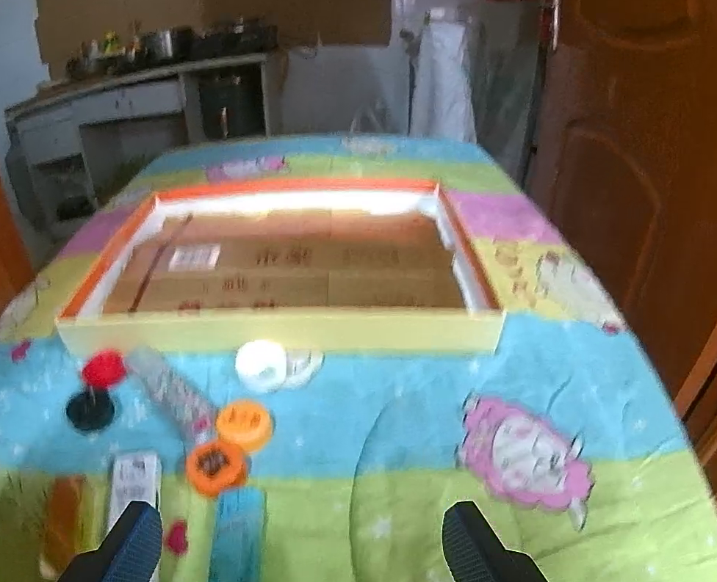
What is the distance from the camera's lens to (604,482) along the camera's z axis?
0.206m

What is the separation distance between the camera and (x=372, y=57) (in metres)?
1.992

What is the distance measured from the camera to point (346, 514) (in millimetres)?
191

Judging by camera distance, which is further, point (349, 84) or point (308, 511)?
point (349, 84)

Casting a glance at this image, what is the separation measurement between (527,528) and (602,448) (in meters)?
0.076

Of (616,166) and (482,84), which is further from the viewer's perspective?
(482,84)

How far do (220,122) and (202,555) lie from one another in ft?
6.117

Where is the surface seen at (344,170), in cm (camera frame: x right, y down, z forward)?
(-1.5, -15.7, 57.5)

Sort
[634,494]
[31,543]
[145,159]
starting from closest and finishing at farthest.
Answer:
[31,543] → [634,494] → [145,159]

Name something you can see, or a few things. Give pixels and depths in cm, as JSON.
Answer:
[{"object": "white box", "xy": [134, 483], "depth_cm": 18.7}, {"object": "kitchen counter", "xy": [138, 83], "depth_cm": 154.4}, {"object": "shallow cardboard-lined tray", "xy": [285, 334], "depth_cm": 27.1}, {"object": "teal box", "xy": [233, 575], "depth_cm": 15.4}, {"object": "amber box", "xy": [66, 523], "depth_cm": 17.1}, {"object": "silver bar", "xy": [175, 393], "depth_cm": 22.9}]

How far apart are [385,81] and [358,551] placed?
220.0 centimetres

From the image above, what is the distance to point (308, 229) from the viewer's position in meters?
0.418

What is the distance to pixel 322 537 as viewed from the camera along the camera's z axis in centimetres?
18.0

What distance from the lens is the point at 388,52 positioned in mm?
1985

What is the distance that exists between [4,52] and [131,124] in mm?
1085

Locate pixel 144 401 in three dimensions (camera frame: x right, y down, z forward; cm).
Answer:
(-12.9, 6.3, 24.6)

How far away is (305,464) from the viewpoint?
21.3 centimetres

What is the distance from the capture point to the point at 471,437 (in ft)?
0.757
